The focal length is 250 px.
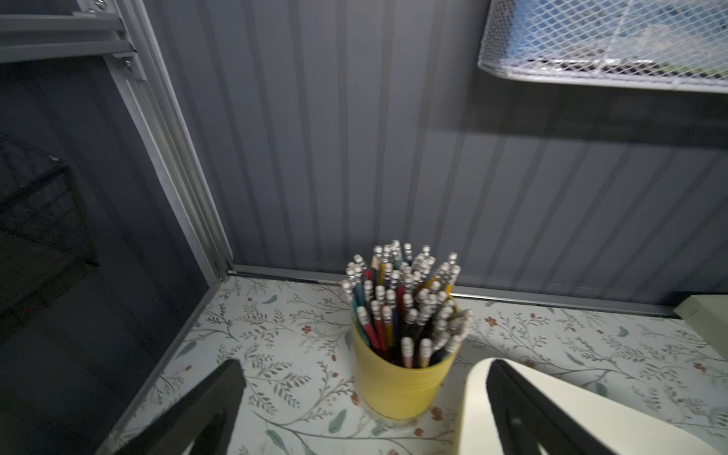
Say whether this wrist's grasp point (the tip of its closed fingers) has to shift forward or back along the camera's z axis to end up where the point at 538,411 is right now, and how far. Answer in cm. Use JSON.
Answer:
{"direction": "back", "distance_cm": 2.6}

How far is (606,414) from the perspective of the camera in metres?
0.292

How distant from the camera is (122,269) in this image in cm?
35.3

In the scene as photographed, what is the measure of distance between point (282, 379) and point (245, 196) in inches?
11.31

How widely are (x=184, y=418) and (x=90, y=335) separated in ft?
1.295

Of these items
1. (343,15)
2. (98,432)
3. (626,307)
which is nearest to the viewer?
(343,15)

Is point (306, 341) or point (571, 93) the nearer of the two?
point (571, 93)

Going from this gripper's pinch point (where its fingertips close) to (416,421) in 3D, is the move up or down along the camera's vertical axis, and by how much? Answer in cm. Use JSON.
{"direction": "down", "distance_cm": 18.3}

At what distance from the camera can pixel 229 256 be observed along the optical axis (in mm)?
542

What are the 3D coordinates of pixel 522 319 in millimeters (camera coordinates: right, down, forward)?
(277, 152, 443)

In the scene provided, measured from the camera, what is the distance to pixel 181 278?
463 mm

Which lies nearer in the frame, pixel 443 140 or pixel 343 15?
pixel 343 15

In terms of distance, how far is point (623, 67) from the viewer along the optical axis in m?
0.198

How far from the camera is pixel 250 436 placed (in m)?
0.312

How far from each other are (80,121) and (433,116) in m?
0.424

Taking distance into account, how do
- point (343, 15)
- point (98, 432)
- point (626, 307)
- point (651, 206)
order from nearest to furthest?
point (343, 15) < point (98, 432) < point (651, 206) < point (626, 307)

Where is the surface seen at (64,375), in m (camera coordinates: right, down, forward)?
(-0.344, 0.161, 0.292)

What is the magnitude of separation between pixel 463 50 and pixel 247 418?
0.504m

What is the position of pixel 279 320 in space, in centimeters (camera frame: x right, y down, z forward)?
(-14.2, 14.9, 43.4)

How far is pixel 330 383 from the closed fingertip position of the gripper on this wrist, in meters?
0.311

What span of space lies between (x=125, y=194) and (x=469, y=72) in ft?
1.575

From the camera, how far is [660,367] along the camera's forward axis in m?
0.387

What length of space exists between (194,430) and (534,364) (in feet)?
1.521

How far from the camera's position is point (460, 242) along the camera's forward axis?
46.4 cm

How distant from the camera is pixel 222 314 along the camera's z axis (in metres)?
0.438

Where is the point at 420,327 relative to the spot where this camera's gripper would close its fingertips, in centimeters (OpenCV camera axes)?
(5.2, 3.5, 13.6)

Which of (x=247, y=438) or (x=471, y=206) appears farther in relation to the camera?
(x=471, y=206)
